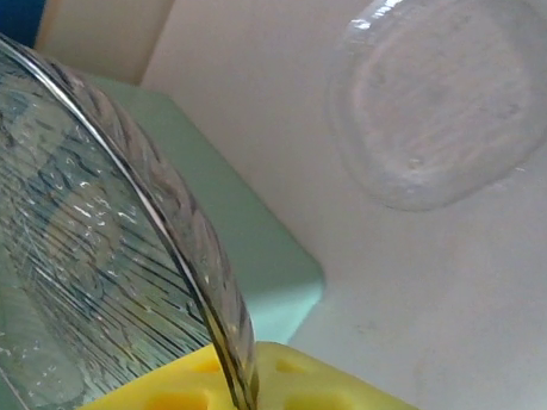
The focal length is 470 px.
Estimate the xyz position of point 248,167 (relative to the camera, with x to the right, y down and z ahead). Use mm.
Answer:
(-23, -34, 430)

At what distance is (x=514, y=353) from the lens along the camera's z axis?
27.7cm

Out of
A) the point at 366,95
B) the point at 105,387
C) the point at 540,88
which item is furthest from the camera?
the point at 366,95

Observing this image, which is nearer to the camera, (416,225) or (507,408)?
(507,408)

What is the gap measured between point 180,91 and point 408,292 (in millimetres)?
321

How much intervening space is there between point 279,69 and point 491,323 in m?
0.252

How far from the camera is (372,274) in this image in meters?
0.342

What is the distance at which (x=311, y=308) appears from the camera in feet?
1.245

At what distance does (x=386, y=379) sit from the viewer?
0.334 meters

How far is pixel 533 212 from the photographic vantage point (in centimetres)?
27.0

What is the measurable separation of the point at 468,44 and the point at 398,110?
0.191 feet

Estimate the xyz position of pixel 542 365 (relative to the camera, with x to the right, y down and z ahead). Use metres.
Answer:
(0.148, 0.089, 0.267)

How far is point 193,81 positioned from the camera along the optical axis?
0.486 metres

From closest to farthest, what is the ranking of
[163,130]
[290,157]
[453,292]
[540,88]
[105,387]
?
[105,387] < [540,88] < [453,292] < [290,157] < [163,130]

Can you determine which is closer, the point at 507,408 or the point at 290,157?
the point at 507,408

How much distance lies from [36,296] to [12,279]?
0.010 m

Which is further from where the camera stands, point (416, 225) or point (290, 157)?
point (290, 157)

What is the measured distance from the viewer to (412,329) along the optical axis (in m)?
0.320

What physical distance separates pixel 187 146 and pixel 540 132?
0.946 ft

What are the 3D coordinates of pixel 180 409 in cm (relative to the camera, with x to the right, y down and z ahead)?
(-1.5, 3.2, 7.3)

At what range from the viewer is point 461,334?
297mm

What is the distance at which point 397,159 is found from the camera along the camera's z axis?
0.327 metres

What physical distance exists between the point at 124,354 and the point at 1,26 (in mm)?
424
